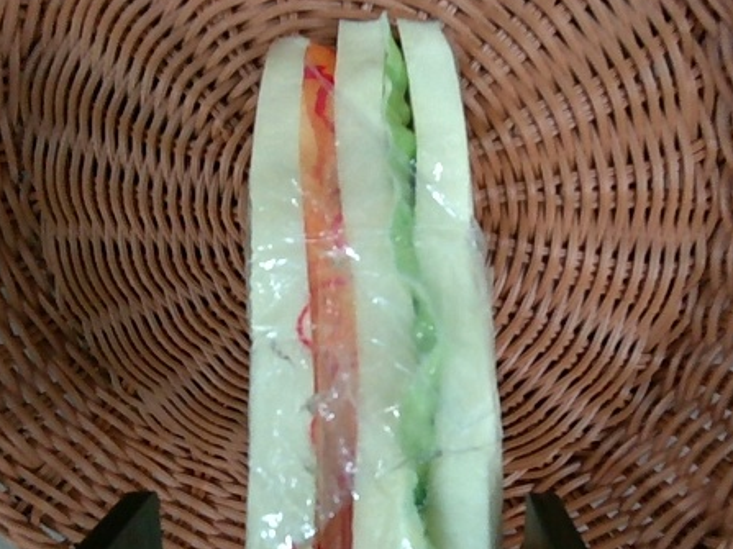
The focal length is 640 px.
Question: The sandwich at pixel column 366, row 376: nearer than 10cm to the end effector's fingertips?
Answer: yep

